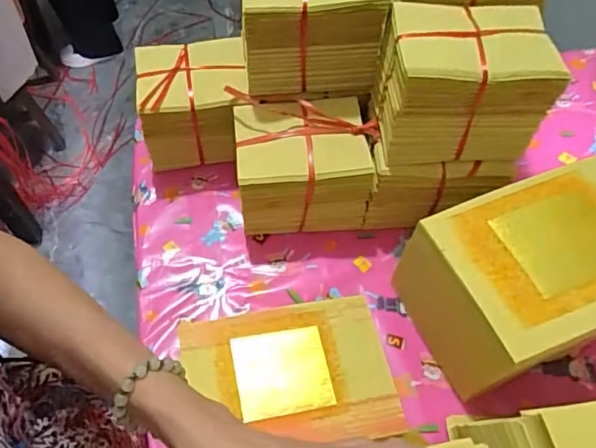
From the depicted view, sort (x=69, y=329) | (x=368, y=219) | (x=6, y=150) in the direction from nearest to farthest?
(x=69, y=329) < (x=368, y=219) < (x=6, y=150)

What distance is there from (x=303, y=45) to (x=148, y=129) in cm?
23.7

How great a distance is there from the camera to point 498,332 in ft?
1.669

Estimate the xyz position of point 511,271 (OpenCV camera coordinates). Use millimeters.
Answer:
(203, 44, 545)

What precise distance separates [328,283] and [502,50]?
343mm

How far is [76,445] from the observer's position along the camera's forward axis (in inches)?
16.06

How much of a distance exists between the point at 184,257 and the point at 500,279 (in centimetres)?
39.0

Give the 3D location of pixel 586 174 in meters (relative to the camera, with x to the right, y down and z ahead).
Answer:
(0.301, -0.055, 0.597)

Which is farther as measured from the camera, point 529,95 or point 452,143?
point 452,143

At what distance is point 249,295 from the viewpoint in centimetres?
69.7

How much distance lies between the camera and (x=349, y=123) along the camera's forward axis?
0.653 meters

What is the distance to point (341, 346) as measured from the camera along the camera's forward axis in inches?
25.20

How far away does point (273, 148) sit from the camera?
2.128 ft

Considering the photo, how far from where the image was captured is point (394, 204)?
692 mm

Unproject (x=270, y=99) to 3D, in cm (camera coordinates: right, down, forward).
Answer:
(-3.8, -16.2, 67.4)

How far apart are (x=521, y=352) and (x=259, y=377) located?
27.8 centimetres

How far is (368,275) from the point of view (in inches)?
28.36

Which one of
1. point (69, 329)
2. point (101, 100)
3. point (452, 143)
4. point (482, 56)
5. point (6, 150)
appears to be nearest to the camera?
point (69, 329)

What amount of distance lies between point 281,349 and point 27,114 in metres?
1.344

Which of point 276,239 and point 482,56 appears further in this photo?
point 276,239

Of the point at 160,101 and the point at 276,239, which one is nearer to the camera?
the point at 160,101

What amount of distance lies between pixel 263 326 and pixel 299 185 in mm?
175

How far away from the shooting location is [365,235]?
2.470ft
